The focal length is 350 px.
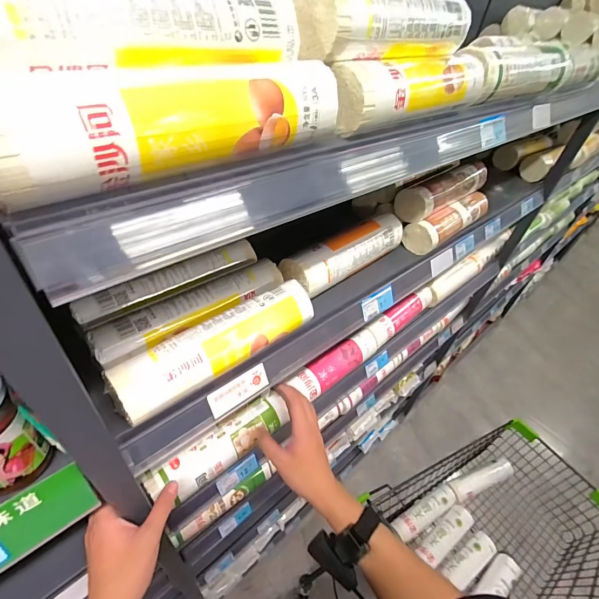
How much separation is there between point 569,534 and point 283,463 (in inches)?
47.60

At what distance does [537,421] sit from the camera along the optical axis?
210.9cm

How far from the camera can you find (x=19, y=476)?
0.295m

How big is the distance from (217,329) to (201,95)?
23.8cm

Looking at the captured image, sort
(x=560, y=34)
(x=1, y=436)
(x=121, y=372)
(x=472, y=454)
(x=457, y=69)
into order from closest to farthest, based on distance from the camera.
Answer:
(x=1, y=436), (x=121, y=372), (x=457, y=69), (x=560, y=34), (x=472, y=454)

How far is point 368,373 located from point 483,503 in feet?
2.733

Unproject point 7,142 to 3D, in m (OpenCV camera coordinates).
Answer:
(-0.134, -0.072, 0.161)

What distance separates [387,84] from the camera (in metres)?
0.317

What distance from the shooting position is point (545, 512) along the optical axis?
3.824 ft

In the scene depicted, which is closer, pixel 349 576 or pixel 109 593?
pixel 109 593

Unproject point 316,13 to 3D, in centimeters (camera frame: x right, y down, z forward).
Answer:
(1.4, -23.3, 28.4)

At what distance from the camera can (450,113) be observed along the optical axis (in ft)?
1.390

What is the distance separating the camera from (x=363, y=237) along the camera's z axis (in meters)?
0.555

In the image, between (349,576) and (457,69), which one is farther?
(349,576)

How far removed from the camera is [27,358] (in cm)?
21.2

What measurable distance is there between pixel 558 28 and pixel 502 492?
1.371 metres

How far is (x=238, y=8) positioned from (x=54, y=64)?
5.16 inches

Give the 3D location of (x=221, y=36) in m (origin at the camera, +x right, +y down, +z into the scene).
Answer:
(-0.054, -0.183, 0.242)

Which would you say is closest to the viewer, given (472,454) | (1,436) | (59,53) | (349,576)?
(59,53)

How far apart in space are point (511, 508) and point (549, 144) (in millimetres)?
1193

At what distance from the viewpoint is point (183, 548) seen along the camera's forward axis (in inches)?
26.73

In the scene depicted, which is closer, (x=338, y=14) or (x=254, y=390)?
(x=338, y=14)

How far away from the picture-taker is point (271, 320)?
0.420 meters
